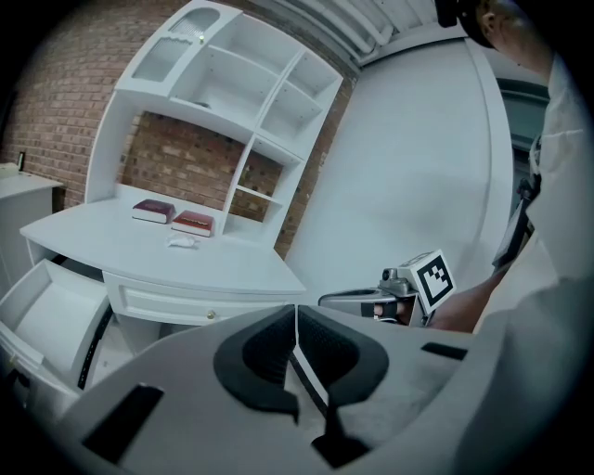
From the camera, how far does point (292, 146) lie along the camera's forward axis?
2.576ft

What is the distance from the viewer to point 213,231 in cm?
64.3

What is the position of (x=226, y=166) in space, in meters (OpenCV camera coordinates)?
(-0.426, -0.437, 0.760)

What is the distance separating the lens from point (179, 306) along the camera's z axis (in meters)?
0.289

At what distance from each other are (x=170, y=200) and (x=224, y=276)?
0.640 metres

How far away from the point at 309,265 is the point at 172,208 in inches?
36.31

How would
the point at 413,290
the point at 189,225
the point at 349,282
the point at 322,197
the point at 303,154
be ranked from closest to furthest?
the point at 413,290
the point at 189,225
the point at 303,154
the point at 349,282
the point at 322,197

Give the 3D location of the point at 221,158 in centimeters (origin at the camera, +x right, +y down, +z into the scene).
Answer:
(-45.3, -48.1, 72.5)

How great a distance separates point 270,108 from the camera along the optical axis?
0.665 m

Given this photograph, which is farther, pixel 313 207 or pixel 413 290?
pixel 313 207

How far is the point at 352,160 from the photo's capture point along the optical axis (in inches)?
33.28

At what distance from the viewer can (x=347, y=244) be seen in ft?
2.592

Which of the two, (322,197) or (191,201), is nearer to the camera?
(191,201)

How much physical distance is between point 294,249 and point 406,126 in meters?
1.161

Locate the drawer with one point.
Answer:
(42, 311)

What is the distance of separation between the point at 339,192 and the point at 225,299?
0.878m

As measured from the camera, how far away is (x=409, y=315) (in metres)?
0.130

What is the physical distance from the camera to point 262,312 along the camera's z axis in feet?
0.293
